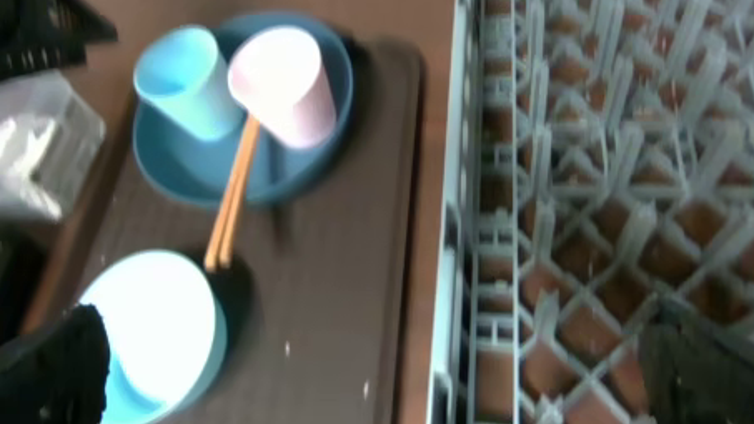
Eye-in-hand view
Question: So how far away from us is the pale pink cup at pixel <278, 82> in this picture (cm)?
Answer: 43.1

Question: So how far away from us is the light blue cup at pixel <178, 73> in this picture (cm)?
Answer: 47.7

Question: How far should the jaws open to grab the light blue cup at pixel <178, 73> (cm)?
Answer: 6.7

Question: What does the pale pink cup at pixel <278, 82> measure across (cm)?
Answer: 6.9

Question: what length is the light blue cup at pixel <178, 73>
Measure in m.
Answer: 0.100

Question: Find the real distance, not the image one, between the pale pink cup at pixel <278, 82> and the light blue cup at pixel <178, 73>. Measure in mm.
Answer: 107

